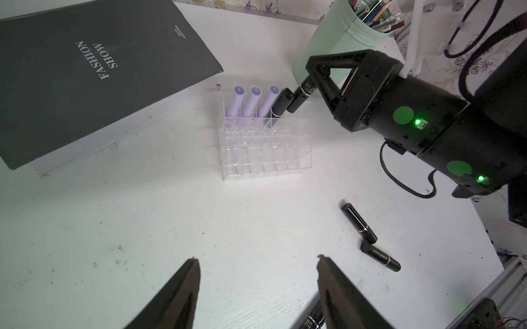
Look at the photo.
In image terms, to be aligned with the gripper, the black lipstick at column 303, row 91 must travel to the left.
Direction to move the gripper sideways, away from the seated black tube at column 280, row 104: left.
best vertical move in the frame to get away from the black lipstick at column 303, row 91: down
